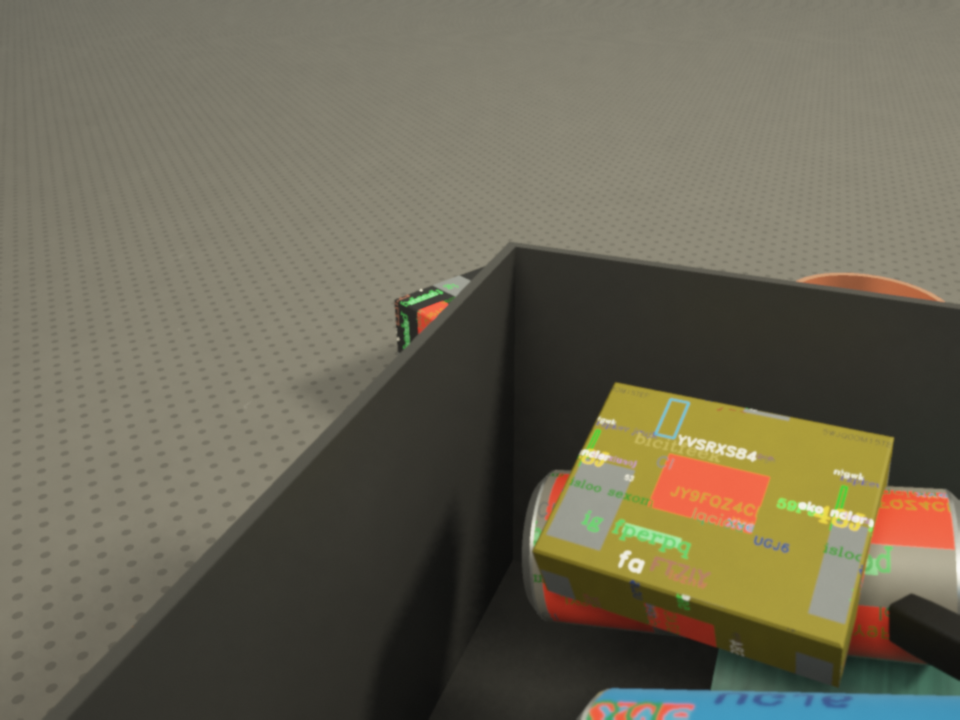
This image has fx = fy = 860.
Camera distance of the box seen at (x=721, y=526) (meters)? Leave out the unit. 0.254
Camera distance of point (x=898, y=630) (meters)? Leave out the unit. 0.238
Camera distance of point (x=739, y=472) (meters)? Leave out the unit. 0.265
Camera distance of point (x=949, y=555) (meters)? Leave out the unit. 0.244
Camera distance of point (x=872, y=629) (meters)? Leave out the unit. 0.251
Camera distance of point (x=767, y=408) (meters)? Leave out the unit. 0.339
